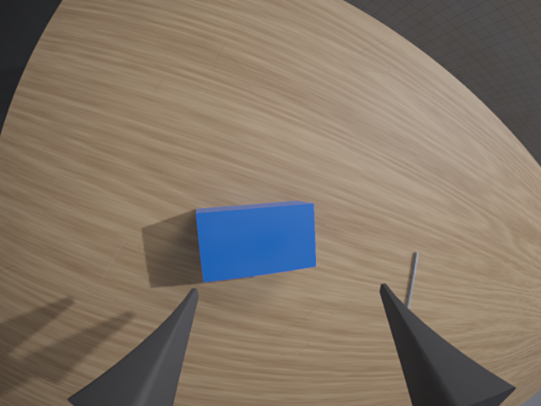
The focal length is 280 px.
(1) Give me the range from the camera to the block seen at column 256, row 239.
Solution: 20.2 centimeters
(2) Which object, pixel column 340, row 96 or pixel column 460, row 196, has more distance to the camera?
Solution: pixel column 460, row 196
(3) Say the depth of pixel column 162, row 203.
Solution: 21.7 centimeters
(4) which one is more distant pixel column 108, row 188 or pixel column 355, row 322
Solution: pixel column 355, row 322
